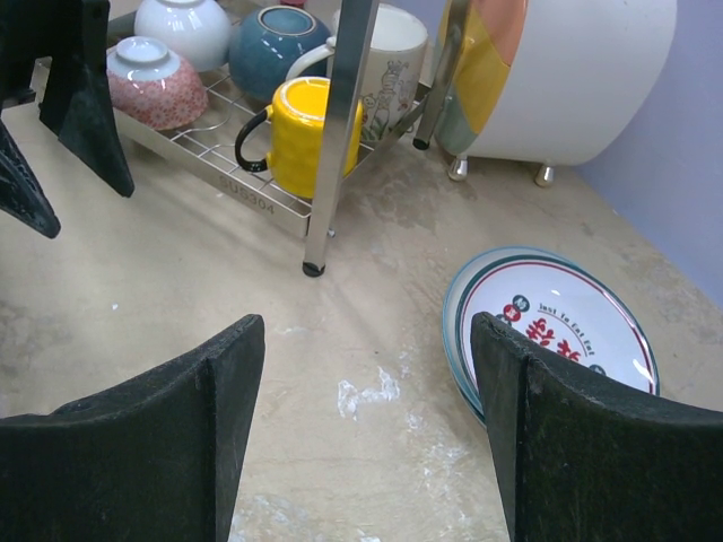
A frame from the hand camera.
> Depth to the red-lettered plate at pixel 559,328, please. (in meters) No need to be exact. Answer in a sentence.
I'd say 0.43 m.
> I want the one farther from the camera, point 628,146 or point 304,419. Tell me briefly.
Looks like point 628,146.
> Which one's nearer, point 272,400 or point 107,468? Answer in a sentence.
Point 107,468 is closer to the camera.
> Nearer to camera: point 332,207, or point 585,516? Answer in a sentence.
Point 585,516 is nearer.
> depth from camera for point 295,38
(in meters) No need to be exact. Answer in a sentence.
It's roughly 0.49 m from the lens.
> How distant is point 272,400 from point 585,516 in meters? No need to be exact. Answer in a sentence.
It's about 0.33 m.
